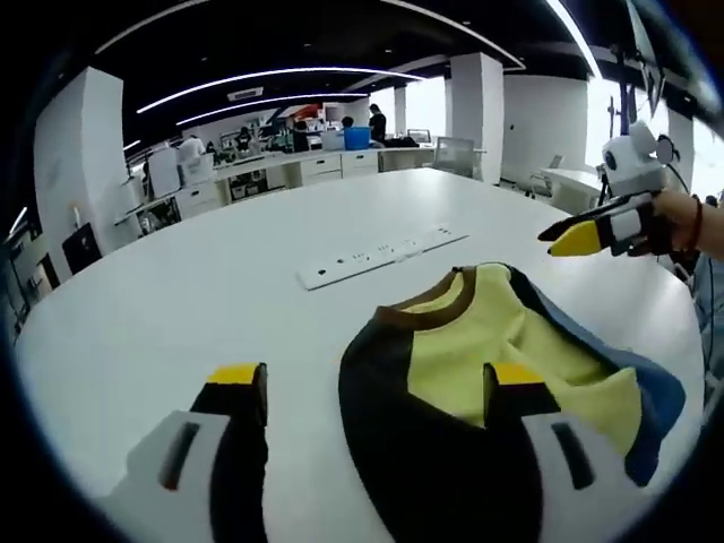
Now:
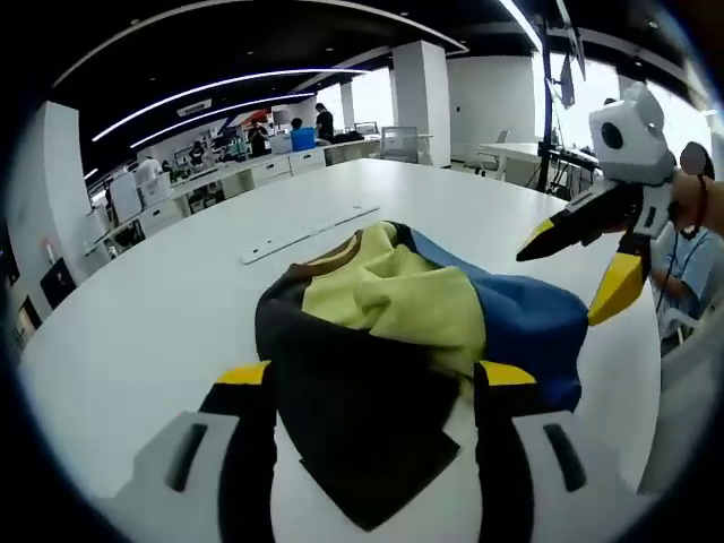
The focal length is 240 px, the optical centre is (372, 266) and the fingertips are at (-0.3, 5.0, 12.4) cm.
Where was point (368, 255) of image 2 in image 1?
[488, 310]
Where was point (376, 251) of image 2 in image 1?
[501, 308]
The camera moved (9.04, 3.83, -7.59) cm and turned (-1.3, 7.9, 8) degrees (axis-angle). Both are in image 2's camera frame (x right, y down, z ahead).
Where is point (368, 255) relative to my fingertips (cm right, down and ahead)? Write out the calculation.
Match in image 1: (488, 310)
Lens distortion: too large to triangulate
Estimated depth: about 30.6 cm
Right of the camera = (x - centre x) * depth / focal length = (368 - 372) * 30.6 / 240 = -0.5 cm
Down from the camera = (y - centre y) * depth / focal length = (255 - 266) * 30.6 / 240 = -1.4 cm
From the fingertips = (right, down, depth) - fingertips = (-0.5, -1.4, 30.6) - (-0.3, 5.0, 12.4) = (-0.2, -6.4, 18.2) cm
Would closing now pinch that exact spot? no
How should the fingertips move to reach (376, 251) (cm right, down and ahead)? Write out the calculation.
Match in image 1: (501, 308)
Lens distortion: too large to triangulate
Estimated depth: about 30.0 cm
Right of the camera = (x - centre x) * depth / focal length = (376 - 372) * 30.0 / 240 = 0.5 cm
Down from the camera = (y - centre y) * depth / focal length = (251 - 266) * 30.0 / 240 = -1.9 cm
From the fingertips = (right, down, depth) - fingertips = (0.5, -1.9, 30.0) - (-0.3, 5.0, 12.4) = (0.8, -6.9, 17.6) cm
Would closing now pinch that exact spot? no
